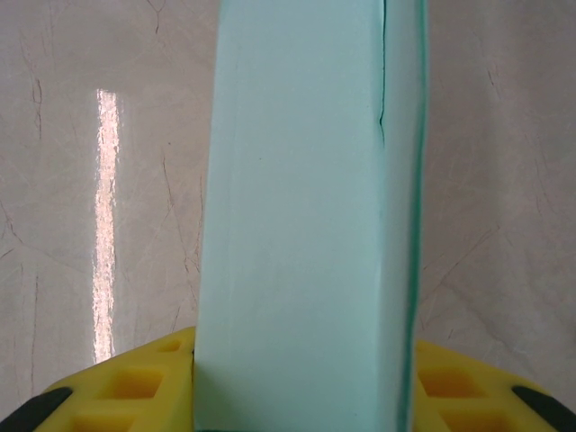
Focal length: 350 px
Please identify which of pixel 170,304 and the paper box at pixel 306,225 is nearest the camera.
the paper box at pixel 306,225
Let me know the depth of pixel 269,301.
~67 millimeters
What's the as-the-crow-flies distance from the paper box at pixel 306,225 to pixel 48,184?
~164 millimeters
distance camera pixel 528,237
~180 millimeters
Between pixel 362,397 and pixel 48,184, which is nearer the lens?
pixel 362,397
